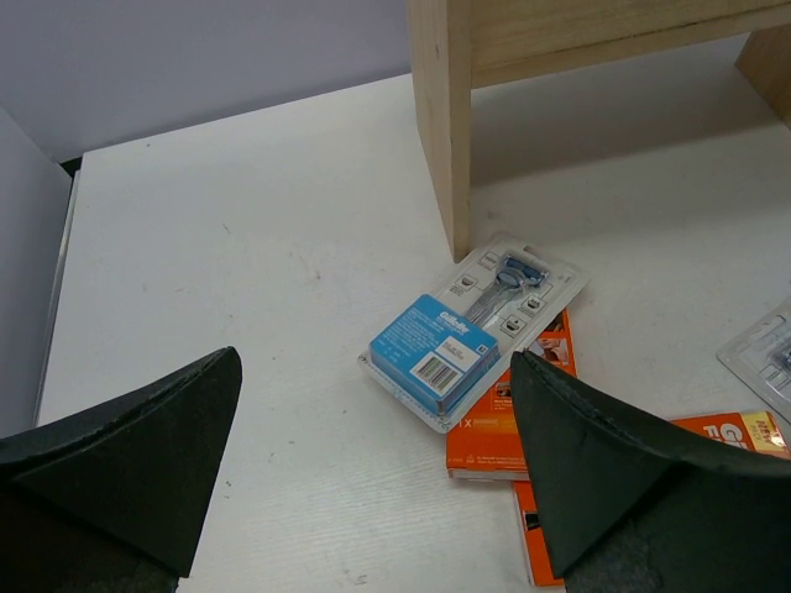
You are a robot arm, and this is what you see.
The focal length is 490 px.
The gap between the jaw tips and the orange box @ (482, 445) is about 22.8 centimeters.
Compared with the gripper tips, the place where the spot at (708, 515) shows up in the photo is lower.
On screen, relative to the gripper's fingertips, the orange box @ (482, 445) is lower.
